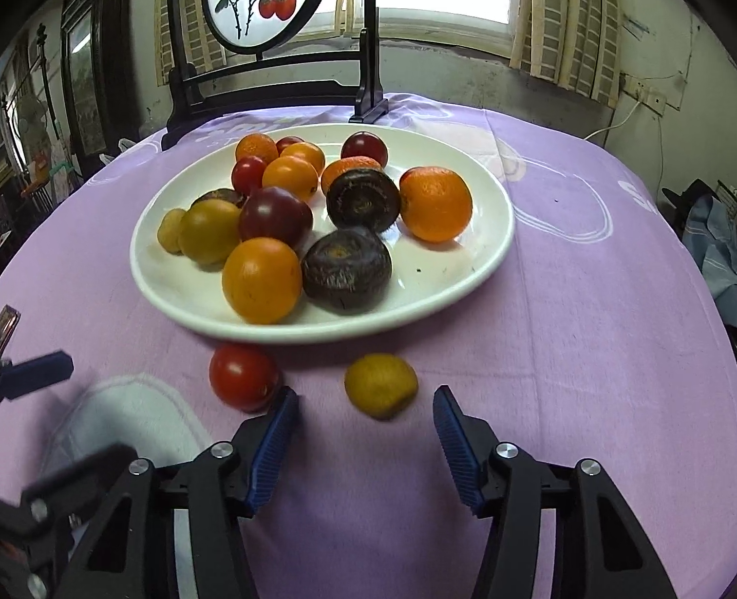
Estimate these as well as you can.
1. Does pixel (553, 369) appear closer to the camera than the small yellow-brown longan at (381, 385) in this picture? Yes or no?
no
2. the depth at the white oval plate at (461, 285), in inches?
I'd say 4.6 in.
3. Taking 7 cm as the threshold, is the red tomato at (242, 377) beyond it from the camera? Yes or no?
yes
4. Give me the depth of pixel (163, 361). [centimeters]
Approximately 12.9 cm.
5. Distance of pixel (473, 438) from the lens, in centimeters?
Its depth is about 8.1 cm.
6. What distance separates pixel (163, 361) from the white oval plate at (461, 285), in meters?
Somewhere around 0.150 m.
